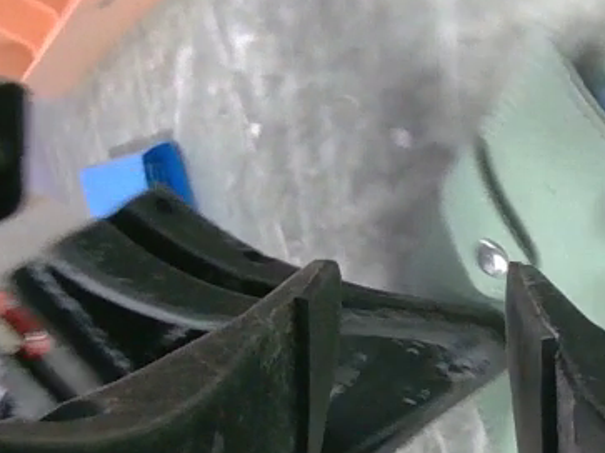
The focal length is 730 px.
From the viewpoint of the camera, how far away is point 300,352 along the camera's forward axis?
13.2 cm

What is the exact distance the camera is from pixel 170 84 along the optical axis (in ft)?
1.338

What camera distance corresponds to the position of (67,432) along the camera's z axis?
7.0 cm

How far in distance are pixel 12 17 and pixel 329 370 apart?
15.60 inches

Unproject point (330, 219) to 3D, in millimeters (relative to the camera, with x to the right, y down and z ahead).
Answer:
(12, -3, 290)

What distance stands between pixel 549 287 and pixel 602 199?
0.055 meters

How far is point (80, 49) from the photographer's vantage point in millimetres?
468

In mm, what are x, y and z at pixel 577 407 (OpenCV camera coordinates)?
(32, 21, 81)

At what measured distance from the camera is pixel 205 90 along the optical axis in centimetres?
36.9

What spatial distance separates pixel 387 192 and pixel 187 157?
194mm

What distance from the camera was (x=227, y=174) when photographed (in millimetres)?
372

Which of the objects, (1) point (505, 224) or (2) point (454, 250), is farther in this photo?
(2) point (454, 250)

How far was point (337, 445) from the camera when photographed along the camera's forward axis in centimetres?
20.6

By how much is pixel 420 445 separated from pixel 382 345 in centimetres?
10.0

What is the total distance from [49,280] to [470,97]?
12.2cm

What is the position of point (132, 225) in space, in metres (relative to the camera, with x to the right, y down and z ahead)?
(-0.047, -0.001, 0.220)

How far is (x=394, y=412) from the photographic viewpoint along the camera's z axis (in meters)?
0.200

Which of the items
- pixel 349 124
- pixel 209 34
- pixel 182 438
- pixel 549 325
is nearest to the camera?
pixel 182 438

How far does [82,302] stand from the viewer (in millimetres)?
205

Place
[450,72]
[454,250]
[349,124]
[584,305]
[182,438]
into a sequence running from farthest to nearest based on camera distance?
[349,124]
[454,250]
[450,72]
[584,305]
[182,438]

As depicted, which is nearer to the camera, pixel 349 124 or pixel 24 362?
pixel 24 362

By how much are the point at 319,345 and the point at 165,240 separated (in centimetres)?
8.5

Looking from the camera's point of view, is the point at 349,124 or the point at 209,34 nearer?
the point at 349,124
